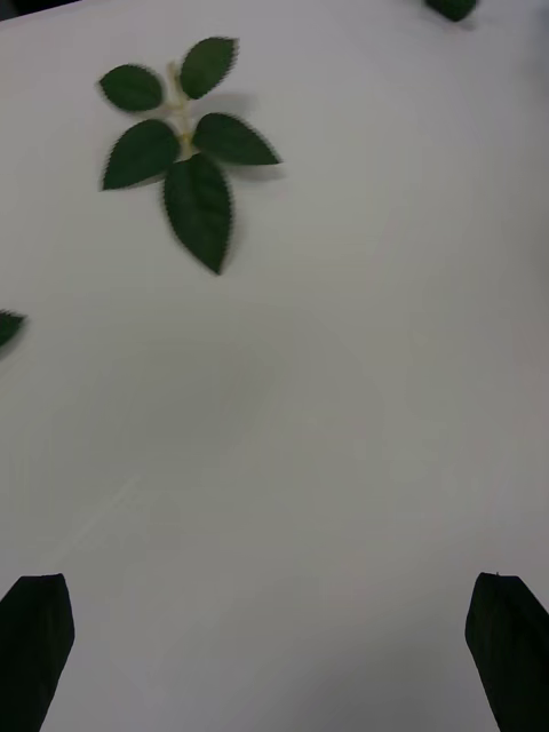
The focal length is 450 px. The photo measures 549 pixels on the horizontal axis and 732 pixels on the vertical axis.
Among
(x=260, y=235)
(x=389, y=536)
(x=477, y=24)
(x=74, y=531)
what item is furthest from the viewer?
(x=477, y=24)

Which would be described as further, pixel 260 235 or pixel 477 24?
pixel 477 24

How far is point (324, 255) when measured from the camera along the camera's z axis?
292 mm

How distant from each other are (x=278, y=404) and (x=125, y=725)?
0.169 meters

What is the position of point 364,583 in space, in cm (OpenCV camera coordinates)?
(5.0, 11.9, 24.2)

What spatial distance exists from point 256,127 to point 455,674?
0.357m

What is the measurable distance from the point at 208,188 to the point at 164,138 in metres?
0.050

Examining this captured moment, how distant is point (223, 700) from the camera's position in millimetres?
214

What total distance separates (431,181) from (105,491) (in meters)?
0.302

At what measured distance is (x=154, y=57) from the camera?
1.003 ft

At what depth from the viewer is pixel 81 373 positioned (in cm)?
24.1

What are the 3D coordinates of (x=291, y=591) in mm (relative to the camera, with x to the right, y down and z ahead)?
(10, 118, 234)

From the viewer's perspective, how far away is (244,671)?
0.219 metres

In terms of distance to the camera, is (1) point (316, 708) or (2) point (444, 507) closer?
(1) point (316, 708)

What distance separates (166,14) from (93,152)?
132 millimetres

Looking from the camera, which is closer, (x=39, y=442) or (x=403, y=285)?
(x=39, y=442)

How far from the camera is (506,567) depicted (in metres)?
0.261

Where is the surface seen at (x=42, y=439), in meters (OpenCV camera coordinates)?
(-0.117, 0.038, 0.228)

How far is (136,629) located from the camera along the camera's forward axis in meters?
0.214

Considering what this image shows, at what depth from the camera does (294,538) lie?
241 millimetres

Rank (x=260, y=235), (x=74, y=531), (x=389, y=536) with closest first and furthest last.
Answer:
(x=74, y=531) → (x=389, y=536) → (x=260, y=235)

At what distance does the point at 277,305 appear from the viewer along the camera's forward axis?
0.905ft

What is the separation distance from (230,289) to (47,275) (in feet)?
0.340
